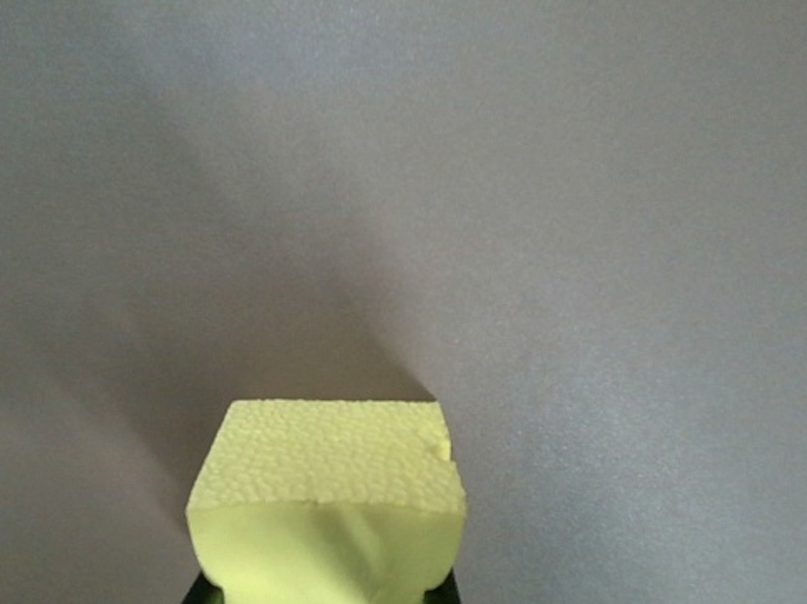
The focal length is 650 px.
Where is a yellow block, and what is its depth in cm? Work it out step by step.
Location: (324, 514)
Edges: (204, 571), (448, 571)
Size in the image = 448 - 204 = 244 px
Physical size: about 5.1 cm
Depth = focal length * physical size / size in the image = 650 * 5.1 / 244 = 13.6 cm
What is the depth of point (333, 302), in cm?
17.8
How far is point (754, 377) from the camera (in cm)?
18.5
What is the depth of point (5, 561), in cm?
20.3
